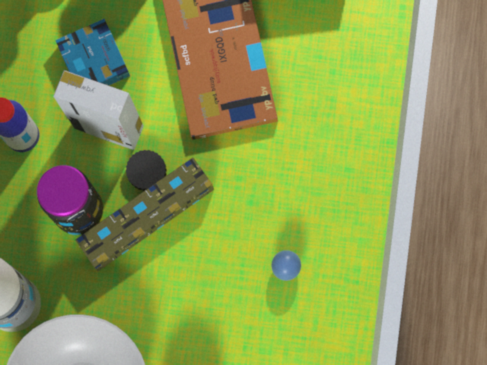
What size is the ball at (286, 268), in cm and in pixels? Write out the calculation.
Actual size ≈ 3.9 cm
Edges: (286, 250), (286, 280)
Size in the image = 280 - 250 = 30 px
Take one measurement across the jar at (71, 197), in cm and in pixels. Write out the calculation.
Actual size ≈ 6.9 cm
Edges: (47, 215), (91, 183)
Size in the image = √((91 - 47)² + (215 - 183)²) = 54 px
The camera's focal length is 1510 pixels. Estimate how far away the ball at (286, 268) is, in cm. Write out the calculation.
Depth = focal length · actual size / size in the image = 1510 · 3.9 / 30 = 196.3 cm
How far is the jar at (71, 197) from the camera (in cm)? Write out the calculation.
Depth = focal length · actual size / size in the image = 1510 · 6.9 / 54 = 192.9 cm
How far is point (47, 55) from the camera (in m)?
2.10
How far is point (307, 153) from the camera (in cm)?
205.4
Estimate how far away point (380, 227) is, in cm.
202.9
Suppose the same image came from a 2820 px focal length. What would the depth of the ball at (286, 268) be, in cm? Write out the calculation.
Depth = focal length · actual size / size in the image = 2820 · 3.9 / 30 = 366.6 cm
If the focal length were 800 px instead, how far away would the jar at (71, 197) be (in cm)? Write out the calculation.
Depth = focal length · actual size / size in the image = 800 · 6.9 / 54 = 102.2 cm
